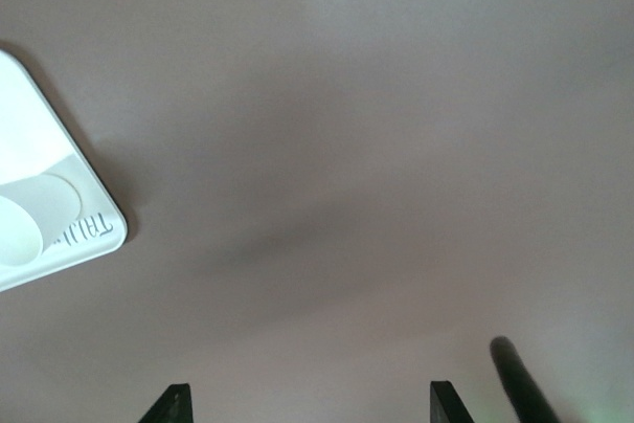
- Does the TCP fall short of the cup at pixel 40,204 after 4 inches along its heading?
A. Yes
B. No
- A. Yes
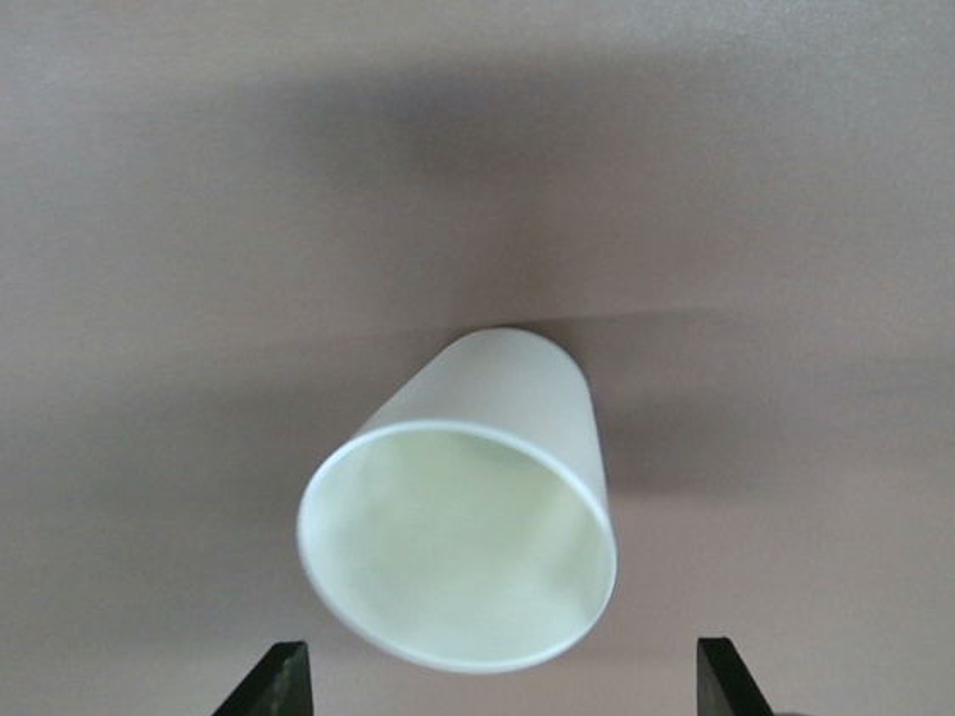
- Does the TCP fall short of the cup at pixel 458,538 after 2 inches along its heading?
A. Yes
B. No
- B. No
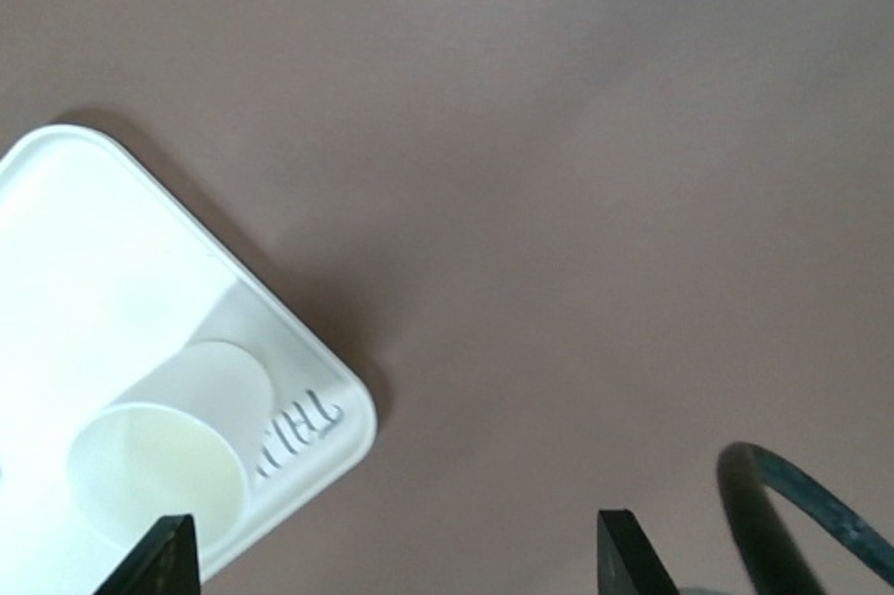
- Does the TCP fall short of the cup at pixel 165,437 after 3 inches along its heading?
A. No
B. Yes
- B. Yes
